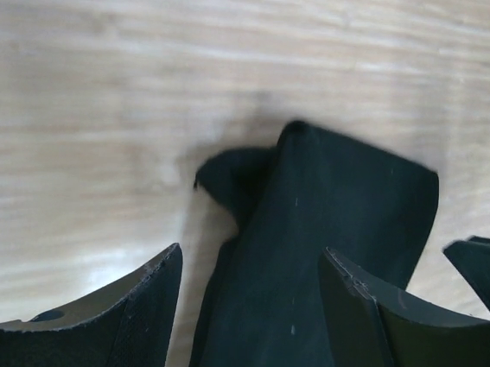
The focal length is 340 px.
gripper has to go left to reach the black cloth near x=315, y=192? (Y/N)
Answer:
N
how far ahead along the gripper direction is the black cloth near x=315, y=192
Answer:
79 mm in the pointing direction.
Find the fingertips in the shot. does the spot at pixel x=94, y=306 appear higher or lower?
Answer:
In the shot, the spot at pixel x=94, y=306 appears lower than the fingertips.
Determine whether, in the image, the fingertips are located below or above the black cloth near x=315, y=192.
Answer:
The fingertips appear below the black cloth near x=315, y=192 in the image.
